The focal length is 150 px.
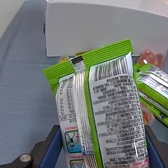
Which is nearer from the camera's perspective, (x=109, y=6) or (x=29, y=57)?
(x=109, y=6)

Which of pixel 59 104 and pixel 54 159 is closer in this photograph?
pixel 54 159

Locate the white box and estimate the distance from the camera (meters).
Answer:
(105,26), 0.256 meters

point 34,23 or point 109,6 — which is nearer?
point 109,6

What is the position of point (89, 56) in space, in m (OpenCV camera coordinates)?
(0.004, -0.021, 0.116)

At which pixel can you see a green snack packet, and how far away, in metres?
(105, 130), 0.095 metres

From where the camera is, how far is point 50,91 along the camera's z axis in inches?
9.76

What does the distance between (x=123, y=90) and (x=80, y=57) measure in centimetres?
4.4

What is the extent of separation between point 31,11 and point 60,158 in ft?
1.264

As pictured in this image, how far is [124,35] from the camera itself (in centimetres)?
27.9

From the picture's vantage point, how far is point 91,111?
0.336ft

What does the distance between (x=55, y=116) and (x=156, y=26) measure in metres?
0.255

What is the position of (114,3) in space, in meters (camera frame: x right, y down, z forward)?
(0.088, -0.247, 0.411)

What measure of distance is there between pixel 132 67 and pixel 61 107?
0.202 ft

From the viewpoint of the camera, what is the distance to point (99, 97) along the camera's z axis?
0.334 ft

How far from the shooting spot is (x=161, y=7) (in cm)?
32.2

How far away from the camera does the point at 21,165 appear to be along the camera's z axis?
2.71 inches

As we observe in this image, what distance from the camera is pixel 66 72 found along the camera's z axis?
12.5cm

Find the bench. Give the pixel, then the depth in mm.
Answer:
(6, 105), 221 mm

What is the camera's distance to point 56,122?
219 millimetres
